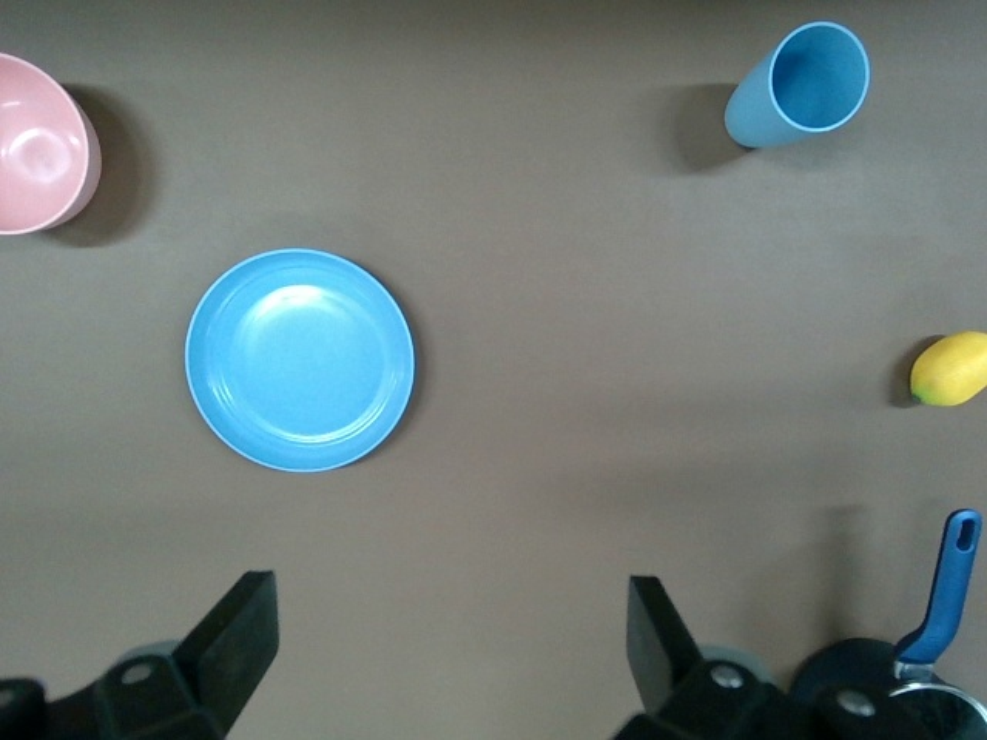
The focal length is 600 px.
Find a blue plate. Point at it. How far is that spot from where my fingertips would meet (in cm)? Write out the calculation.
Where the fingertips would meet: at (458, 589), depth ≈ 16.4 cm
Blue plate: at (303, 358), depth ≈ 53.9 cm
Forward = object depth - fingertip depth = 53.9 - 16.4 = 37.5 cm
Right of the fingertips ≈ -16.5 cm
Down from the fingertips ≈ -7.2 cm
Straight-line distance = √(forward² + right² + down²) = √(37.5² + (-16.5)² + (-7.2)²) = 41.6 cm
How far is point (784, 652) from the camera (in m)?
0.614
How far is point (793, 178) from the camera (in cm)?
54.9
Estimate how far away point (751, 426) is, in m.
0.578
